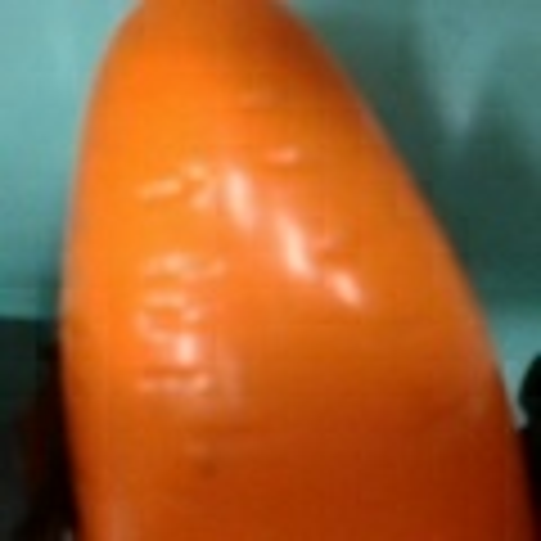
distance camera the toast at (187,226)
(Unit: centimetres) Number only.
Not in this picture.
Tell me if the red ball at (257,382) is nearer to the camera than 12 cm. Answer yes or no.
Not in this picture.
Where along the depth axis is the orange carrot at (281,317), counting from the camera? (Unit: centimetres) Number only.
5.5
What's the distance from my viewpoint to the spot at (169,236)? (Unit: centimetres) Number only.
5.5
